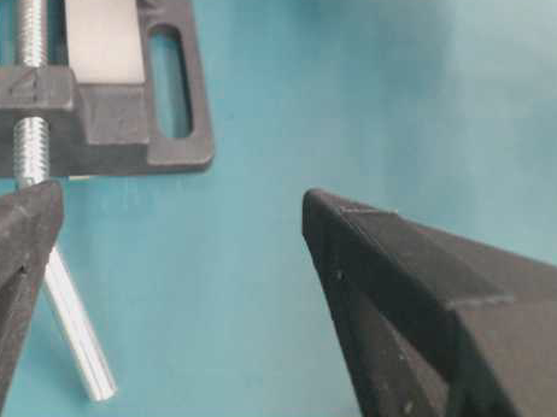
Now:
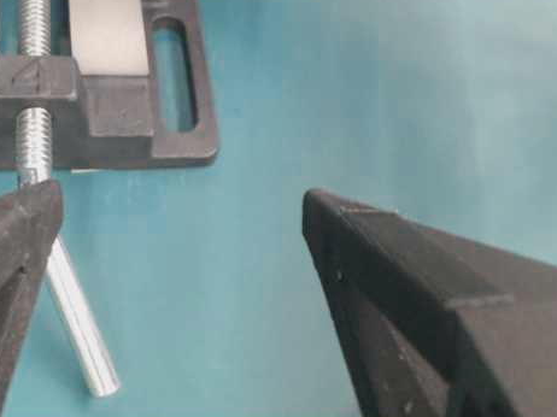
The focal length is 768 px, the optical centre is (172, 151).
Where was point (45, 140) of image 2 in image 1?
[42, 149]
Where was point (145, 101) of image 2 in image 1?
[141, 109]
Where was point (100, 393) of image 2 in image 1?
[97, 397]
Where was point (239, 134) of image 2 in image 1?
[234, 140]
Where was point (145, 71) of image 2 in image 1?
[140, 80]
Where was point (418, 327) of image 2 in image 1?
on the gripper
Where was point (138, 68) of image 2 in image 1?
[133, 76]
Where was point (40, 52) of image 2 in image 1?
[37, 62]
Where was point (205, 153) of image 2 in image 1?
[201, 159]
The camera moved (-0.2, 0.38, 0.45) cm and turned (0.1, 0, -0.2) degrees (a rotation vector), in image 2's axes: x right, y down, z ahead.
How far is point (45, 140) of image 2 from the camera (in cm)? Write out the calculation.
Match in image 1: (42, 149)
Lens distortion: small
Without the rotation = (42, 149) rotated by (-0.1, 0, 0.2) degrees = (42, 150)
Disparity in y = 150 - 140 = 10 px
Pixels from centre = 150 - 151 = -1 px
Depth = (focal length · move down - pixels from centre · move ahead) / disparity = (768 · 0.38 - (-1) · 0.45) / 10 = (291.84 - (-0.45)) / 10 = 292.29 / 10 = 29.2 cm
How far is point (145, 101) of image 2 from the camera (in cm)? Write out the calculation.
Match in image 1: (141, 109)
Lens distortion: small
Without the rotation = (141, 109) rotated by (-0.1, 0, 0.2) degrees = (141, 110)
Disparity in y = 110 - 101 = 9 px, too small to triangulate
Depth ≈ 32.6 cm
